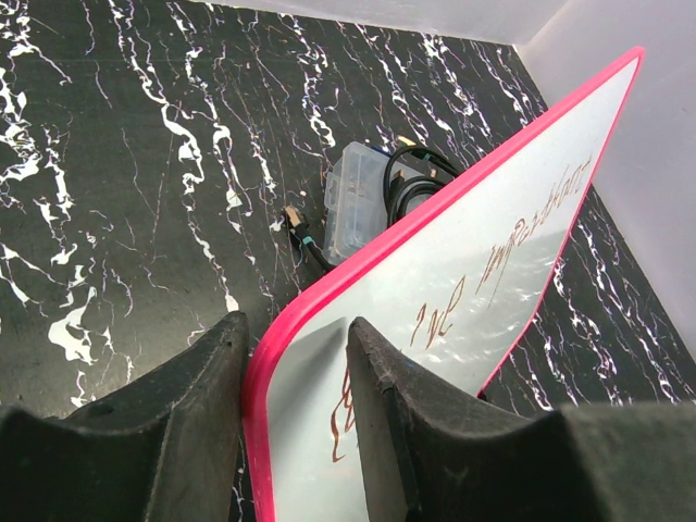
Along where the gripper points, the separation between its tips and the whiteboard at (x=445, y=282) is 4.8 cm.
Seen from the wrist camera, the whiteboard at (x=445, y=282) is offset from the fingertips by 6.7 cm to the right.
